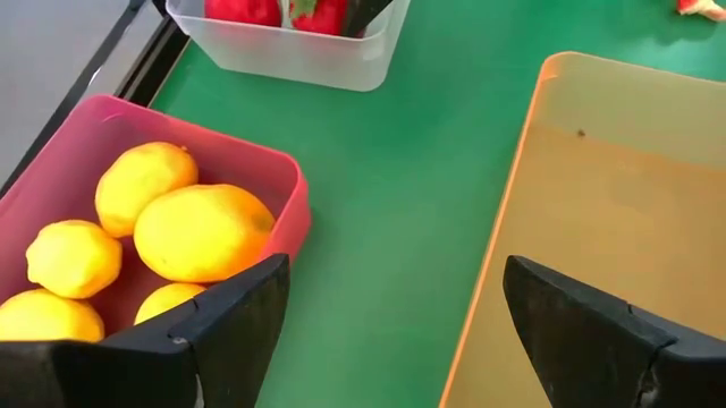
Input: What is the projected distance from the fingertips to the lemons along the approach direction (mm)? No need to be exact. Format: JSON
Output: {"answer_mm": 112}
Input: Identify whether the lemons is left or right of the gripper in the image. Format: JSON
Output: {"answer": "left"}
